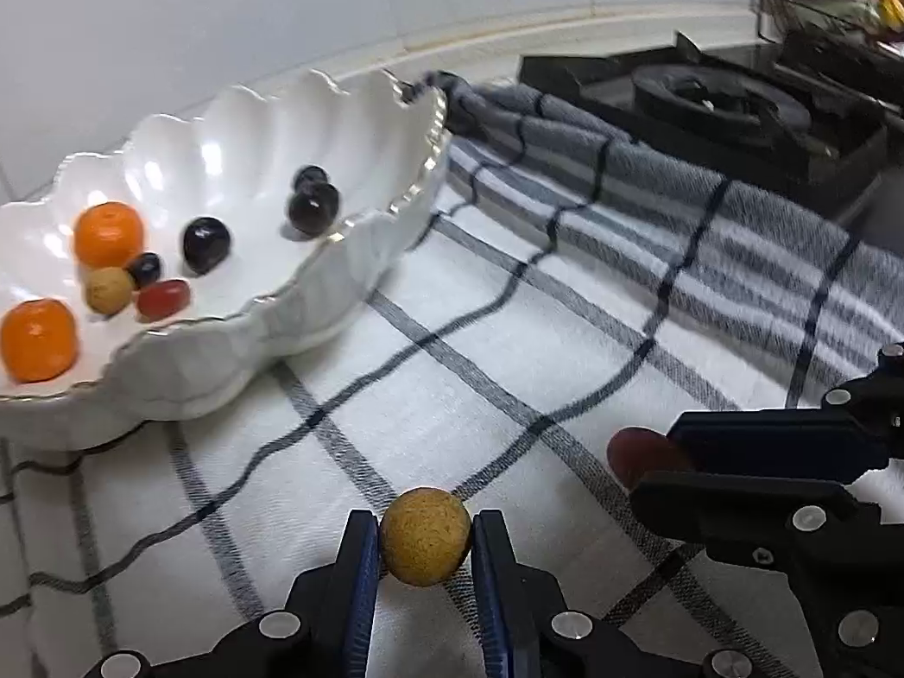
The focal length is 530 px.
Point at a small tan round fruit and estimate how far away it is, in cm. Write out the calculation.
Position in the image: (427, 522)
Opposite edges: (425, 487), (425, 586)
Apparent size = 586 - 487 = 99 px
Physical size ≈ 2.2 cm
Depth = focal length · physical size / apparent size = 530 · 2.2 / 99 = 11.8 cm
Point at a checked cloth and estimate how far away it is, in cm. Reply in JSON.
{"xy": [591, 284], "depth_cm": 21.4}
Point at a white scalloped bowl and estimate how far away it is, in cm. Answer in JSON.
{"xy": [283, 292], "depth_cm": 14.2}
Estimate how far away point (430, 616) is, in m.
0.136
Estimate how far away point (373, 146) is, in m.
0.266
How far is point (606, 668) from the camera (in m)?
0.067
